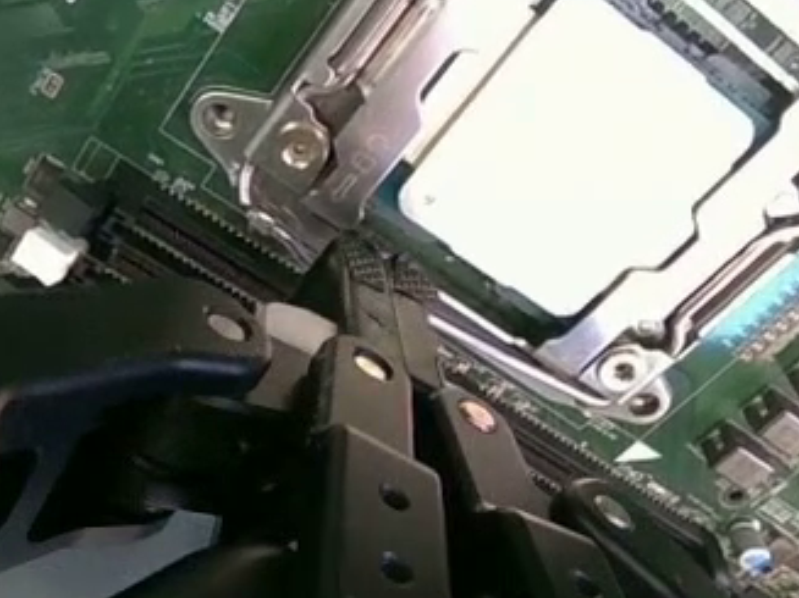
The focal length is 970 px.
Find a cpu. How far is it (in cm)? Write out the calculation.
Position in the image: (614, 137)
Edge pixels: (494, 276), (671, 49)
Size in the image = sqrt((671 - 494)**2 + (276 - 49)**2) = 288 px
Actual size ~ 4.3 cm
Depth = focal length * actual size / size in the image = 970 * 4.3 / 288 = 14.5 cm
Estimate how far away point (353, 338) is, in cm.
12.4
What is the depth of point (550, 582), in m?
0.09
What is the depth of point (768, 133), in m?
0.14
